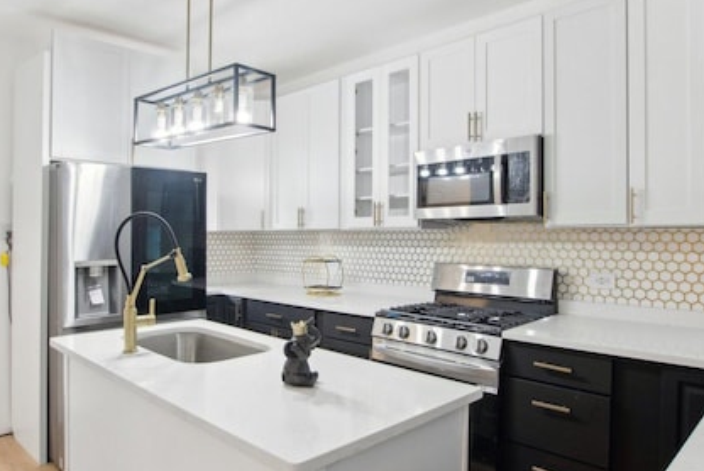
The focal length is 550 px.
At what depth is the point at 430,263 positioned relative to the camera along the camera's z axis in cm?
354

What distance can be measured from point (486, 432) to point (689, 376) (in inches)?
34.7

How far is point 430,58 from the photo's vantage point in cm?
311

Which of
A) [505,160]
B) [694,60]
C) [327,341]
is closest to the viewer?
[694,60]

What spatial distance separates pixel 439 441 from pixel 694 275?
167 centimetres

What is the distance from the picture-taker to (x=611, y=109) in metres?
2.48

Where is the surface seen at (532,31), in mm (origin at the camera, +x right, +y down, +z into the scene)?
(882, -1003, 2694)

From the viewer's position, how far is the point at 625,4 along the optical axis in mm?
2419

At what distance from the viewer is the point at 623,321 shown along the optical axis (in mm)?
2722

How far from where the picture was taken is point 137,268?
3243 millimetres

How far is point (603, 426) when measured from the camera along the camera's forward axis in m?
2.25

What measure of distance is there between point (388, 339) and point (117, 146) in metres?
2.03

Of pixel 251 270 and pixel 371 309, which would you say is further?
pixel 251 270

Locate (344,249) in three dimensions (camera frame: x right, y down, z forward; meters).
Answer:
(-0.06, 0.10, 4.13)

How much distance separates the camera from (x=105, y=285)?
3171 millimetres

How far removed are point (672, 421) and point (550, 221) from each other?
974 mm

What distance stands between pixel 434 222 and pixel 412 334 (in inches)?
28.0

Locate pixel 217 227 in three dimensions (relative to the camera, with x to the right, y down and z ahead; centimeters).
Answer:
(-106, -6, 426)

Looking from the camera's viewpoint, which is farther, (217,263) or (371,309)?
(217,263)

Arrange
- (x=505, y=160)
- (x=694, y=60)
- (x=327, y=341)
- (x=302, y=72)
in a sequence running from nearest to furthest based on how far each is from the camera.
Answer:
(x=694, y=60)
(x=505, y=160)
(x=327, y=341)
(x=302, y=72)

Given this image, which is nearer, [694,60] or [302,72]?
[694,60]

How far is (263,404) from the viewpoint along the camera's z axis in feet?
4.87

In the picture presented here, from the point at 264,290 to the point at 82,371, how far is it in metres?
2.08
